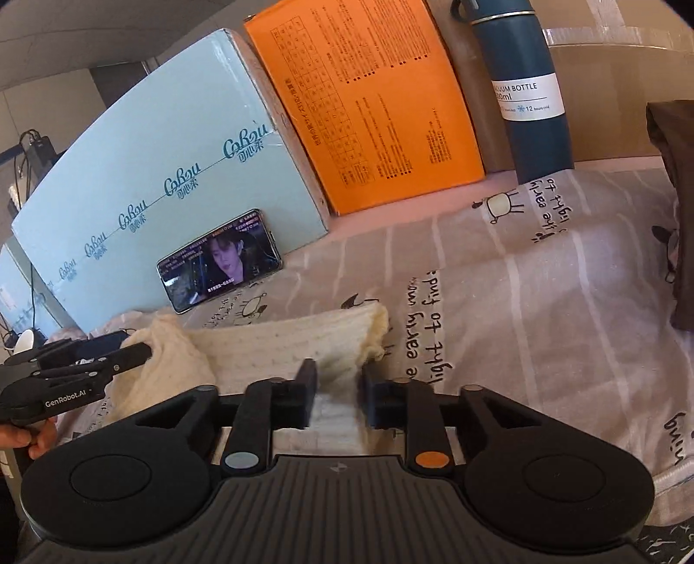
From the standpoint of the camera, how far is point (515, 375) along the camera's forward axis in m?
0.14

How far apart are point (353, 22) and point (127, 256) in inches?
15.89

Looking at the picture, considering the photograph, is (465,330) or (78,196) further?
(78,196)

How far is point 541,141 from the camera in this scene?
228 mm

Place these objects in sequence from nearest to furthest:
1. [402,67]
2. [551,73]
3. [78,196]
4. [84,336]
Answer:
[551,73] → [402,67] → [78,196] → [84,336]

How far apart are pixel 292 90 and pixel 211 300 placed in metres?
0.27

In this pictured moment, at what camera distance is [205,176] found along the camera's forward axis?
33.1cm

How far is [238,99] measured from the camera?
290 mm

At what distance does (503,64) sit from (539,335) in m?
0.23

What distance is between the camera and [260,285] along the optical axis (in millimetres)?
341

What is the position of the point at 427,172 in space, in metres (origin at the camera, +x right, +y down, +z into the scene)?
(0.107, -0.135, 0.351)

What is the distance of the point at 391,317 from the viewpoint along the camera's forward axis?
188 mm

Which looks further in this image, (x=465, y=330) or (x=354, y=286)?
(x=354, y=286)

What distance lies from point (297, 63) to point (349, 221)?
205 mm

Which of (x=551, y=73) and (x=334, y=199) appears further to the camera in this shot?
(x=334, y=199)

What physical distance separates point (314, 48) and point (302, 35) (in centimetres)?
2.2

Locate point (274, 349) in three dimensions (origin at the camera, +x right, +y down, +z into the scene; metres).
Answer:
(-0.034, 0.033, 0.175)

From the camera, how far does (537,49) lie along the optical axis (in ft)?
0.57

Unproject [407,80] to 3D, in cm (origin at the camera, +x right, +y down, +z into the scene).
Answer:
(7.6, -22.3, 29.0)

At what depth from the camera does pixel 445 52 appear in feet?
0.84

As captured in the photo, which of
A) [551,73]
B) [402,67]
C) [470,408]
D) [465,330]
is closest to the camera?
[470,408]

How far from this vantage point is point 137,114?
281 millimetres

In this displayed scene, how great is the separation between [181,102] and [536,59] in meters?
0.35
